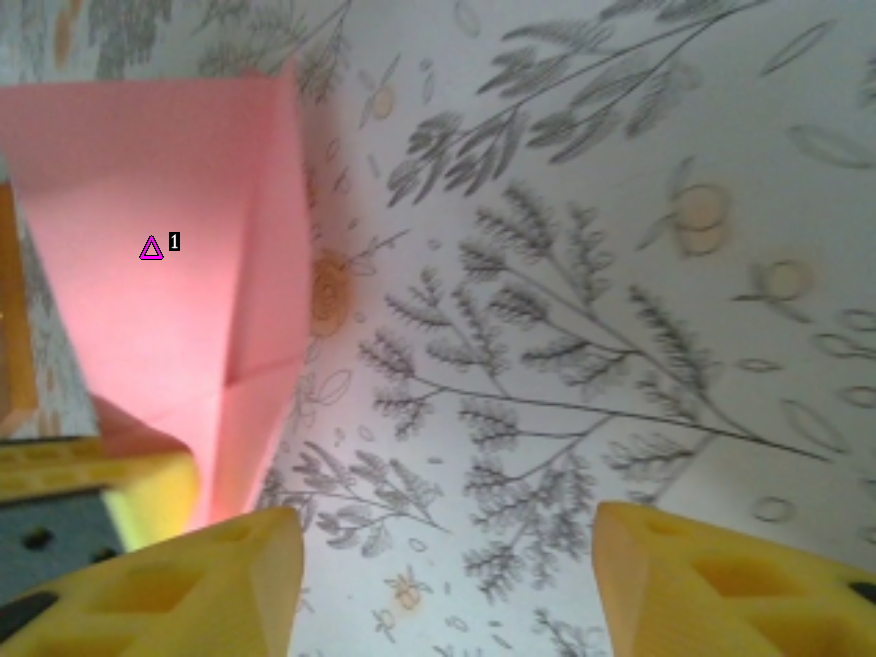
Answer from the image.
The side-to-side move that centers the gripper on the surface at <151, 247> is 9.1 cm to the left.
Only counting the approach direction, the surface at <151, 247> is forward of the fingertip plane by 9.2 cm.
